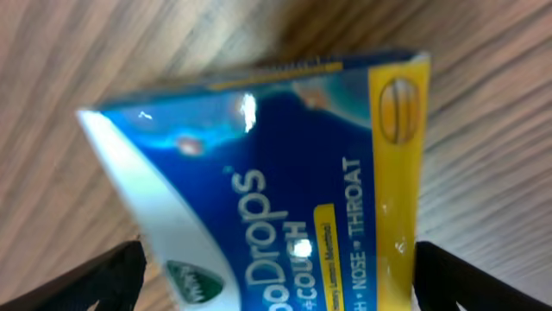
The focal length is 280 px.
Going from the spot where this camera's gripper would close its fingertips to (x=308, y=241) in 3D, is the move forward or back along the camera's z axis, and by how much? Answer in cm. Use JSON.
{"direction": "back", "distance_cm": 2.3}

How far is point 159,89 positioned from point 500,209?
5.10 inches

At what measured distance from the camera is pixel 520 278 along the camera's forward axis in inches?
4.61

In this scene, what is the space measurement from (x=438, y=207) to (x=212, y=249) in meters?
0.084

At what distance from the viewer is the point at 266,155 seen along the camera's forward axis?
62mm

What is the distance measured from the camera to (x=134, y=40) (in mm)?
85

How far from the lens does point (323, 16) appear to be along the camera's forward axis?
0.079m

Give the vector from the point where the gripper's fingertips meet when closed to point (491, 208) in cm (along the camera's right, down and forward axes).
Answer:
(8.1, -1.5, 0.9)

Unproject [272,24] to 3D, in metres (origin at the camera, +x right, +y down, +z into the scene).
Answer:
(0.000, -0.038, 0.081)

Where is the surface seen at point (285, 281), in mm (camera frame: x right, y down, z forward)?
(3, 36, 79)

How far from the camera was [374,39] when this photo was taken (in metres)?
0.081

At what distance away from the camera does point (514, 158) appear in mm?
94

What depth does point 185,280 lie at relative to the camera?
0.270 feet

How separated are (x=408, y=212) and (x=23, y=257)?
16.6 cm

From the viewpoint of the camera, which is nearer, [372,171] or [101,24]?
[372,171]

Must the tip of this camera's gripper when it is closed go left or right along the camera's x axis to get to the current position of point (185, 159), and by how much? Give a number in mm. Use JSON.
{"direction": "left", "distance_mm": 20}

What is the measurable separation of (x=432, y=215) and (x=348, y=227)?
0.056 meters

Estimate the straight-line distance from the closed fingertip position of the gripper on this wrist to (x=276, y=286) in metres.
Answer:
0.015

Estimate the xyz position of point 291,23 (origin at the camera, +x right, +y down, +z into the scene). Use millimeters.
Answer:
(5, -38, 81)

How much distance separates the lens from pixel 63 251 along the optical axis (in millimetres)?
127

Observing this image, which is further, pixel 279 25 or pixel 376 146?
pixel 279 25

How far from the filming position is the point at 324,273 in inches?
3.03

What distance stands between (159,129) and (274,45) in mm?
43

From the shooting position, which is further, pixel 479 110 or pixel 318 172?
pixel 479 110

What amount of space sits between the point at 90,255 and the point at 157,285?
0.109 feet
